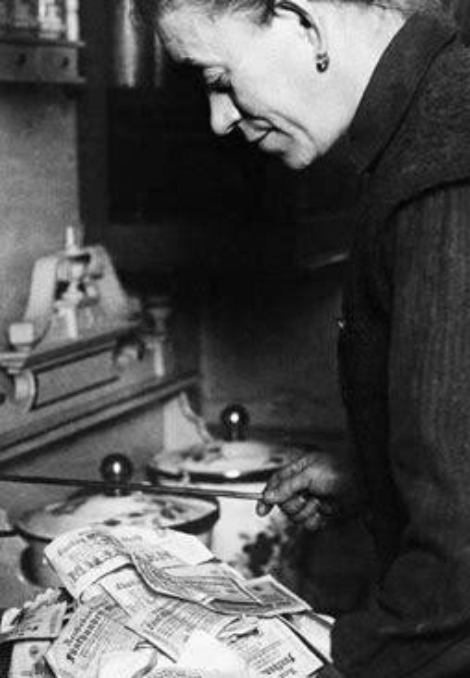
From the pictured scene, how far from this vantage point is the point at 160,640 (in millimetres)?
2122

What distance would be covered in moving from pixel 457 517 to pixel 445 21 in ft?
1.91

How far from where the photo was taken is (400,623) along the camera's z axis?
56.1 inches

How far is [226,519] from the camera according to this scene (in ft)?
11.6

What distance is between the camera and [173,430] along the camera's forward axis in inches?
160

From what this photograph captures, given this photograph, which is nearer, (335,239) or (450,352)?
(450,352)

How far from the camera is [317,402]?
417 centimetres

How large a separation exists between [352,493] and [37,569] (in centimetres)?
96

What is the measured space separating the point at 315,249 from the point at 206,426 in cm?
71

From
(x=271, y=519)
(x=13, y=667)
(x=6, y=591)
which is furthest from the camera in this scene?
(x=271, y=519)

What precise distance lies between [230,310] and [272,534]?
86 cm

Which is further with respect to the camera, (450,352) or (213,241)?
(213,241)

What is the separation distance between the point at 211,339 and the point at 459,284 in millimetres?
2812

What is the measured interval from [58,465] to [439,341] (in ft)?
7.04

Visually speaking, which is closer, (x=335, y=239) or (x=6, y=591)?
(x=6, y=591)

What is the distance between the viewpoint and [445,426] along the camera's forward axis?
1.39 metres

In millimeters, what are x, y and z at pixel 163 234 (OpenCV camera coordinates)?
(-185, -270, 3720)

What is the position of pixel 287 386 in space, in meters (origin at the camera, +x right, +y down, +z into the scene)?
(0.15, 0.14, 4.19)

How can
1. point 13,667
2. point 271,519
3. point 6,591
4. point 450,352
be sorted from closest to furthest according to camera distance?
point 450,352, point 13,667, point 6,591, point 271,519

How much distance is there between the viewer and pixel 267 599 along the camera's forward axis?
2.31 m

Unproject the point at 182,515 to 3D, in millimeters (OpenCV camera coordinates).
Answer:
(-112, 377, 3036)

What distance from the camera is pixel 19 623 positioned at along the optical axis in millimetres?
2346

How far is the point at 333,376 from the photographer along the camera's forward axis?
13.6 ft
